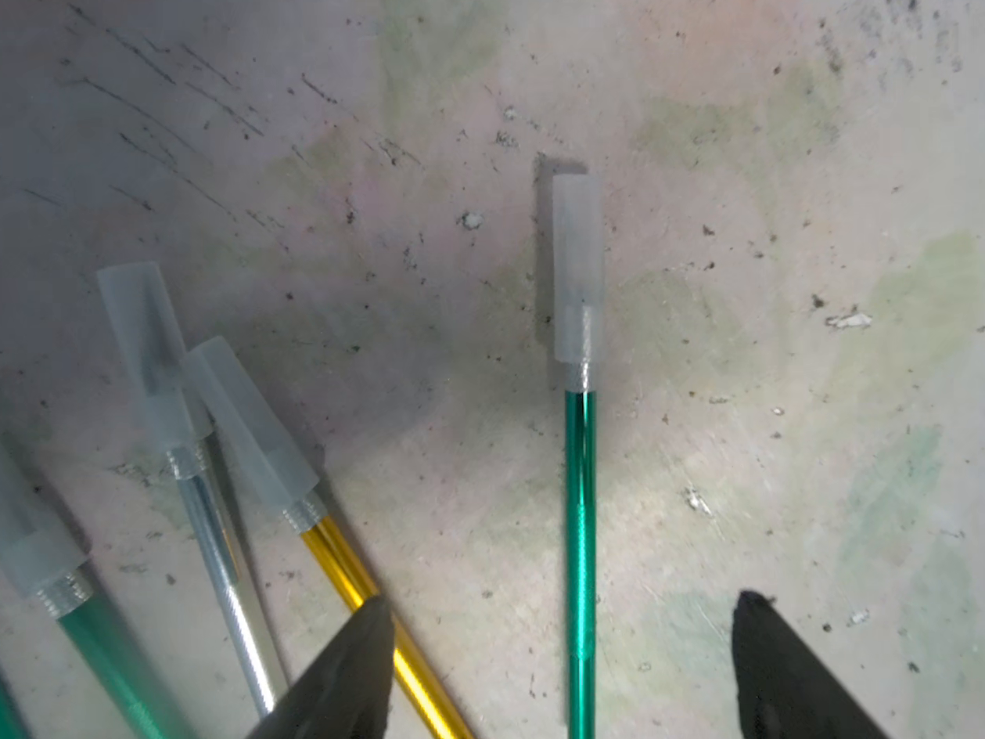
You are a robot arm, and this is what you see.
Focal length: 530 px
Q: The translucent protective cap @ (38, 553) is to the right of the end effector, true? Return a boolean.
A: false
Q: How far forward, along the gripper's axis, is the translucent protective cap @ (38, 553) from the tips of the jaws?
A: approximately 0.023m
